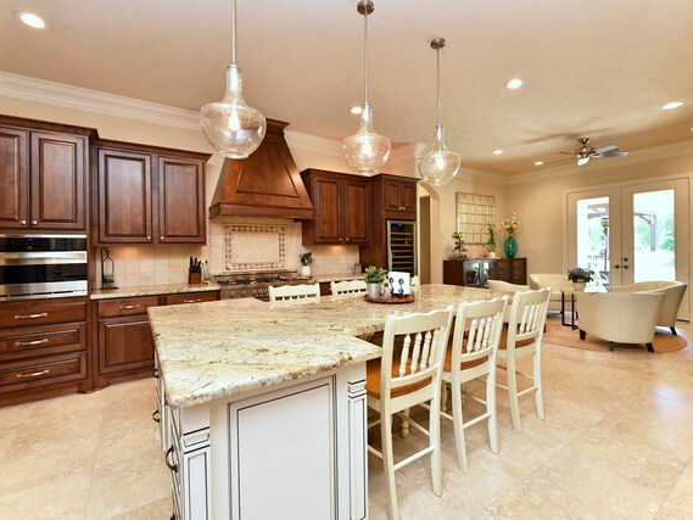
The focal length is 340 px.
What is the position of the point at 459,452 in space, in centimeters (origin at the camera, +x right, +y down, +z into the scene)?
(63, 107, 192)

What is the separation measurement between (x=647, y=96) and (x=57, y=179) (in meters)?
5.77

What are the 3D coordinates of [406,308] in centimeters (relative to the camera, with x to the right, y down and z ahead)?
(37, 31, 216)

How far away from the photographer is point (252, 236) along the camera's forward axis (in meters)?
4.32

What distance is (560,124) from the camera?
4.52 meters

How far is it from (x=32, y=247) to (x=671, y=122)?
7133 millimetres

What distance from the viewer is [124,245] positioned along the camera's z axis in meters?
3.33

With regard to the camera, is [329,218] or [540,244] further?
[540,244]

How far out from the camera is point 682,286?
4562 millimetres

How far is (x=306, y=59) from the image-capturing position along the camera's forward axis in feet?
9.38

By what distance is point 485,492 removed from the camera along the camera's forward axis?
5.84 feet

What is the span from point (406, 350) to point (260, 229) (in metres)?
3.26

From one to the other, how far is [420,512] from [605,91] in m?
4.18

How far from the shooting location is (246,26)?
95.0 inches

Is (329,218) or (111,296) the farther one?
(329,218)

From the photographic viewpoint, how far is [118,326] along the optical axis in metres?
3.05

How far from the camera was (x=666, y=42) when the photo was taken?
2.73 m

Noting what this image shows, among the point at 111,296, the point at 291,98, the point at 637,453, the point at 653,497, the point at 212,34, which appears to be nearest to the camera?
the point at 653,497

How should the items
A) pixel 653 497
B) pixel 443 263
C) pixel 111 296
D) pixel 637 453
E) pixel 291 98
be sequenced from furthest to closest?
pixel 443 263 → pixel 291 98 → pixel 111 296 → pixel 637 453 → pixel 653 497

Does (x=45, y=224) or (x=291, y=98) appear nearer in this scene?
(x=45, y=224)

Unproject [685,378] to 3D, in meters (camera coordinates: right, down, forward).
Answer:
(3.15, 1.10, 3.29)

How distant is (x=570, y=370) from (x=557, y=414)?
1.12m

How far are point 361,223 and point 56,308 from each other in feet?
11.3
